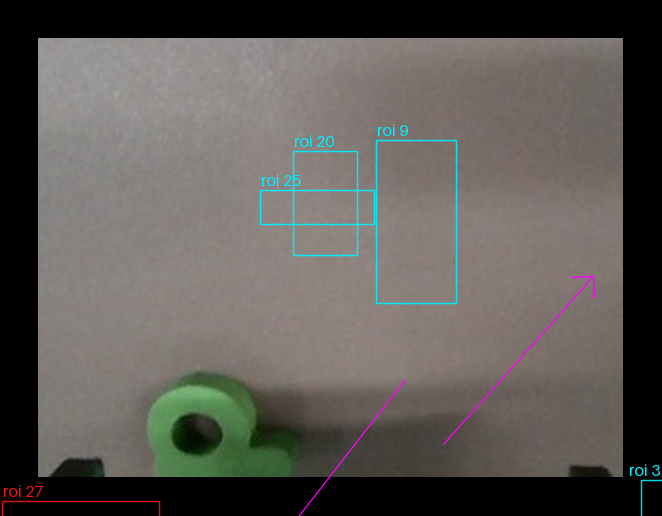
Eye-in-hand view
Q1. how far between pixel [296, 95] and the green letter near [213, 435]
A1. 3.2 inches

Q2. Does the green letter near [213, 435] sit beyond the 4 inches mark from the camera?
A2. yes

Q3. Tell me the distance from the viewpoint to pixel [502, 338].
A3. 6.9 inches

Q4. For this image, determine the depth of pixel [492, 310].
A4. 6.9 inches

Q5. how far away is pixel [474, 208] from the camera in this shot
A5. 6.7 inches

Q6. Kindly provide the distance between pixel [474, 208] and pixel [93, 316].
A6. 3.6 inches

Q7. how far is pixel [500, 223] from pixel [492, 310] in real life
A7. 0.8 inches

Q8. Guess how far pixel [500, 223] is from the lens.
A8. 6.7 inches

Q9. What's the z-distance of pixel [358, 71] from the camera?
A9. 6.6 inches

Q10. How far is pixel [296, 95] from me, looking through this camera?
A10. 6.7 inches

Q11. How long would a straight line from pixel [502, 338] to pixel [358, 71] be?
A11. 2.7 inches

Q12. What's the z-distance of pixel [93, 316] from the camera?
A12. 7.3 inches

